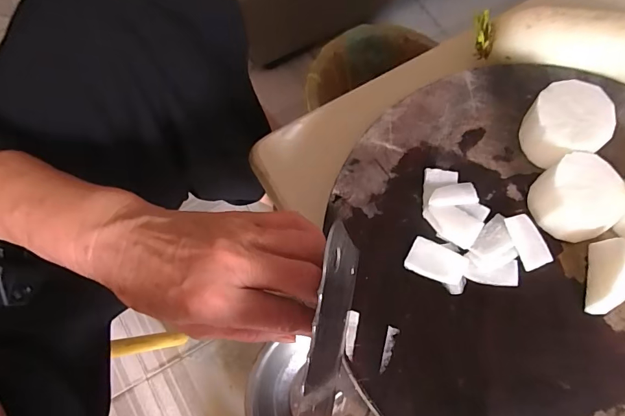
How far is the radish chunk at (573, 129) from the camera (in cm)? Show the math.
Edges: (520, 125), (616, 125)
Actual span ≈ 6.7 cm
Apparent span = 616 - 520 = 96 px
Focal length ≈ 410 px
Distance from the camera = focal length × actual span / apparent span = 410 × 6.7 / 96 = 28.6 cm
